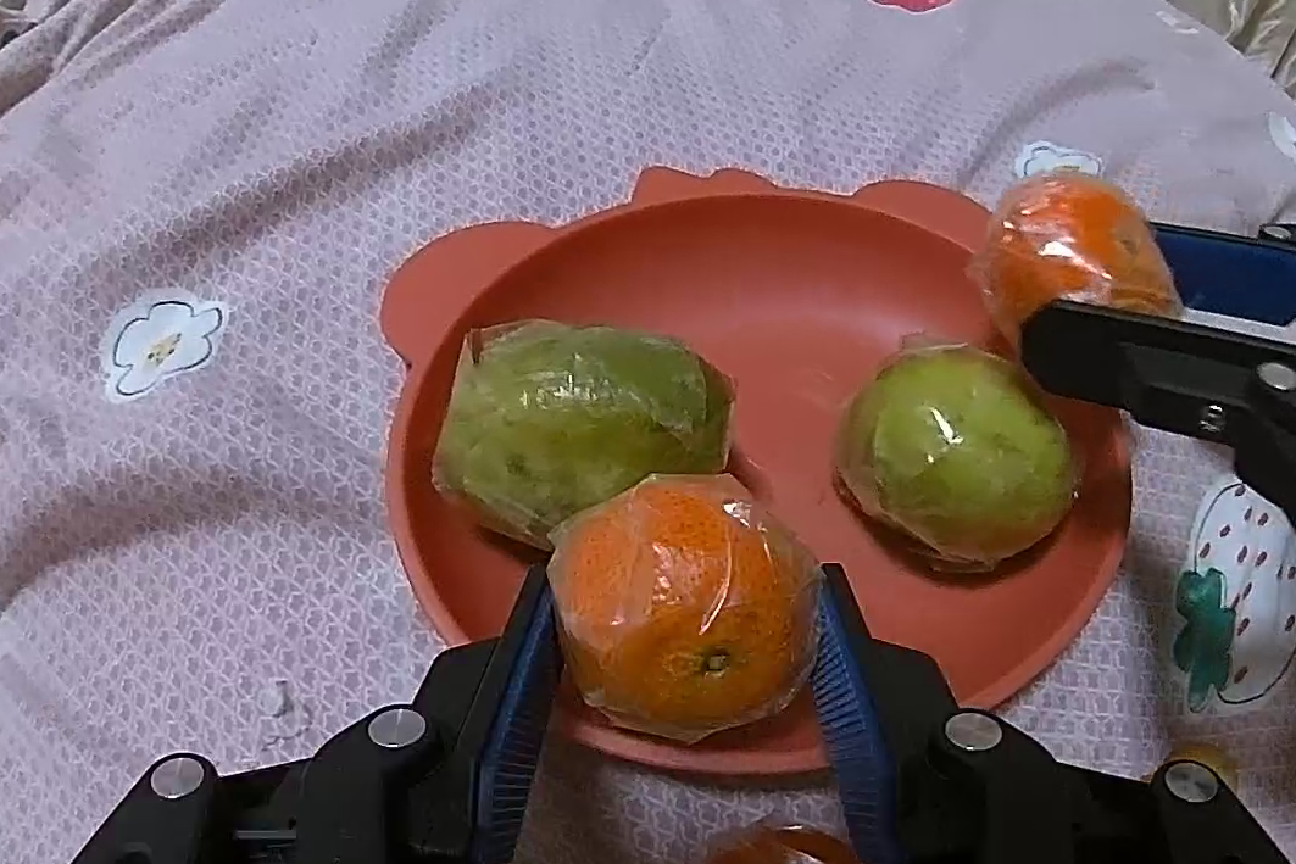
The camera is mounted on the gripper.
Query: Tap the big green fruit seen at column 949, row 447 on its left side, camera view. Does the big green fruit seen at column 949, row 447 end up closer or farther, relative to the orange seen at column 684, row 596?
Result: Farther.
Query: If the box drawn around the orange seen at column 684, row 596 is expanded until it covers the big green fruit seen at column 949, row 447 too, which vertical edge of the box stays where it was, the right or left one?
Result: Left.
